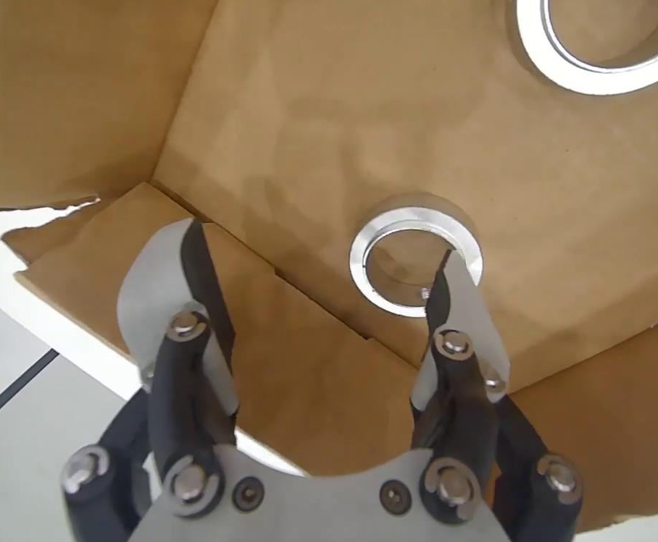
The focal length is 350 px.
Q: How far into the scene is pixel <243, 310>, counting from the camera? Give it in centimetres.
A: It's 14cm away.
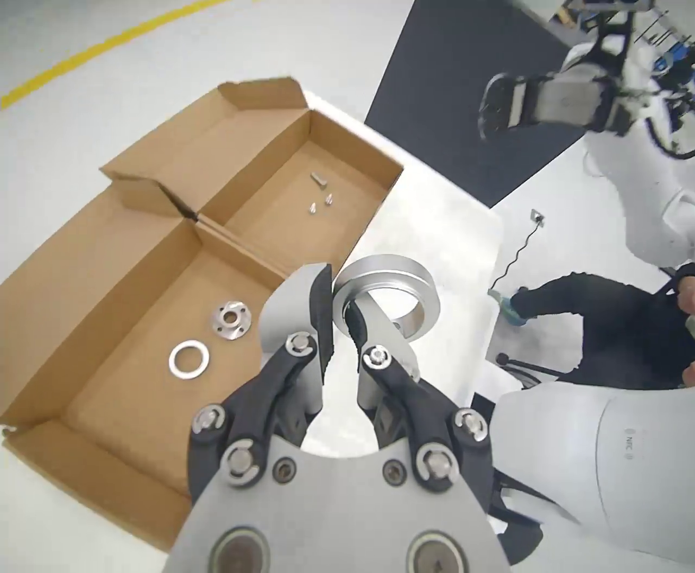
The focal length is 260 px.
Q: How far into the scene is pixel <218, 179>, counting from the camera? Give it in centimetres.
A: It's 40cm away.
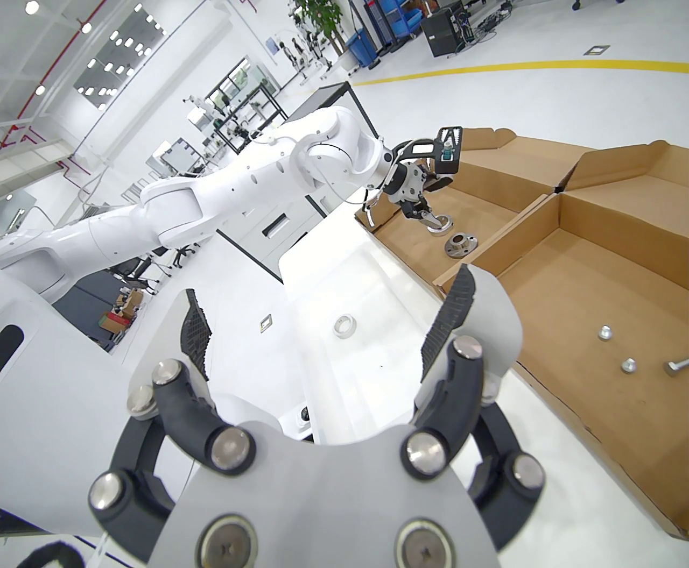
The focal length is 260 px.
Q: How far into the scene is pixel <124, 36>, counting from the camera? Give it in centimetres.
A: It's 403cm away.
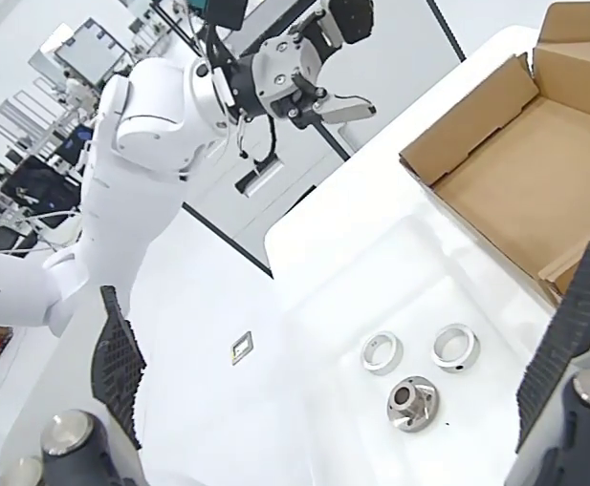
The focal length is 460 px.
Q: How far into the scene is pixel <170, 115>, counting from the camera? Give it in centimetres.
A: It's 48cm away.
